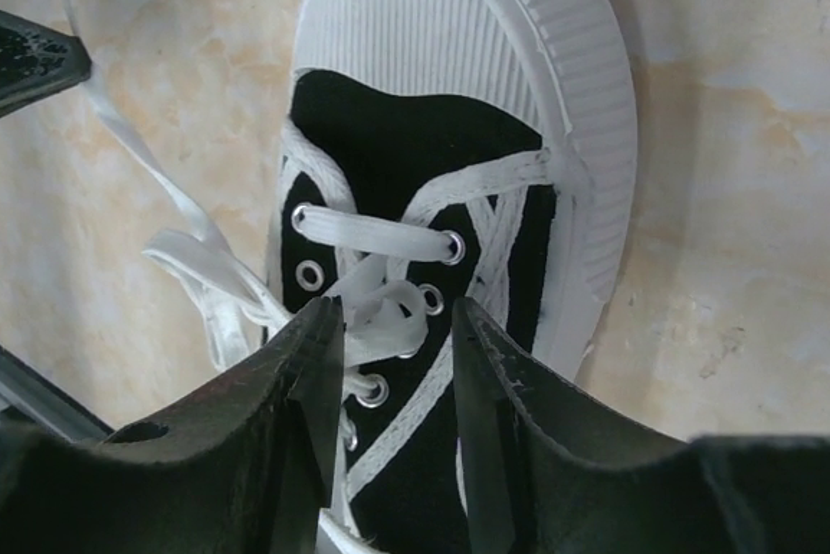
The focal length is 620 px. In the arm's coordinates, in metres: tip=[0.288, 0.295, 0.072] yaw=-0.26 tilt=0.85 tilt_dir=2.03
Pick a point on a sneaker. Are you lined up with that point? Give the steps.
Sneaker: pixel (458, 167)
Where the gripper would land if lowered straight down: (417, 296)
Offset right in the image ≈ 0.008 m
Offset up in the image ≈ 0.033 m
Image right, in the arm's axes = (cos(yaw), sin(yaw)) = (cos(-0.26), sin(-0.26)) = (0.966, -0.257)
Image up, in the arm's axes = (-sin(yaw), cos(yaw)) = (0.257, 0.966)
Move = offset right · image right + offset up · image up = 0.008 · (0.966, -0.257) + 0.033 · (0.257, 0.966) = (0.016, 0.030) m
New position = tip + move = (0.288, 0.295) + (0.016, 0.030) = (0.304, 0.325) m
Length of the move = √(0.016² + 0.030²) = 0.034 m
Lined up (within 0.02 m)? 0.034 ≥ 0.02, so no
